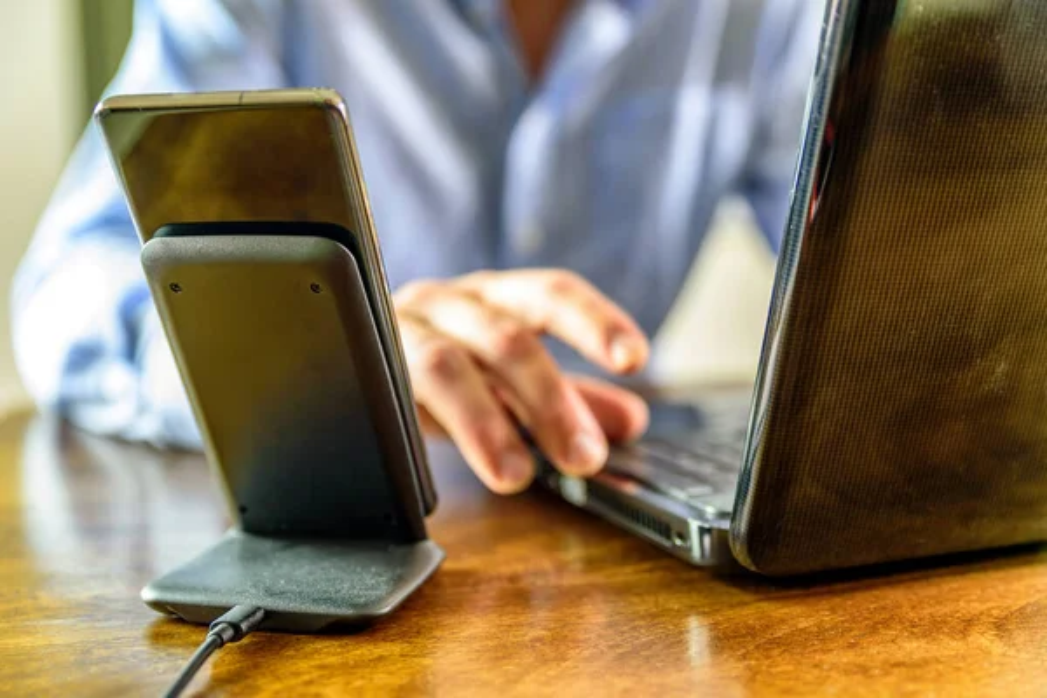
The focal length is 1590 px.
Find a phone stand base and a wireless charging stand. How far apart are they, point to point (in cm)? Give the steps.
Phone stand base: pixel (295, 580), depth ≈ 48.3 cm
Wireless charging stand: pixel (292, 430), depth ≈ 49.7 cm
Gap in the image plane ≈ 4.5 cm
Depth gap = 49.7 − 48.3 = 1.4 cm
Total distance = √(gap in the image plane² + depth gap²) = √(4.5² + 1.4²) = 4.7 cm
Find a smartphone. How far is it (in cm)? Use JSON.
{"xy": [280, 309], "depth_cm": 47.4}
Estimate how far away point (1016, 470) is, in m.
0.502
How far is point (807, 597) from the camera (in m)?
0.486
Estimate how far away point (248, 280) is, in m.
0.471
